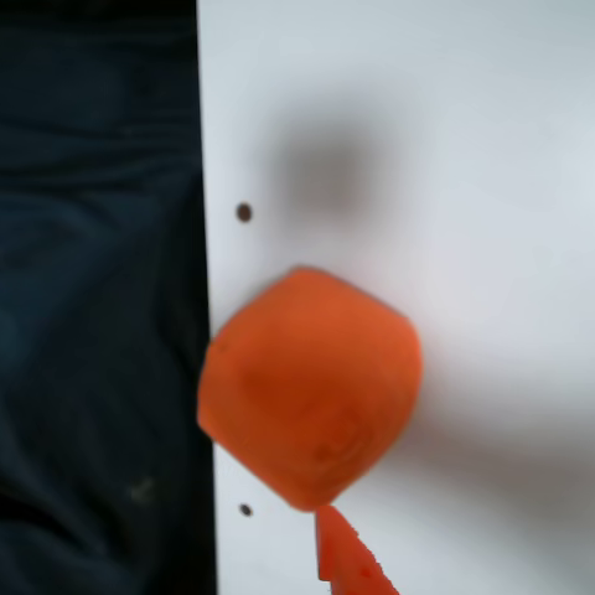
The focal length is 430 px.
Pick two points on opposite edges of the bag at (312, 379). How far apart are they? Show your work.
Actual span ≈ 7.6 cm
Edge pixels: (242, 463), (379, 301)
Span in pixels = √((379 - 242)² + (463 - 301)²) = 212 px
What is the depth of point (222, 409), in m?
0.15
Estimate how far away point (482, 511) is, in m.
0.18
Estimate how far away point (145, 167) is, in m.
0.24
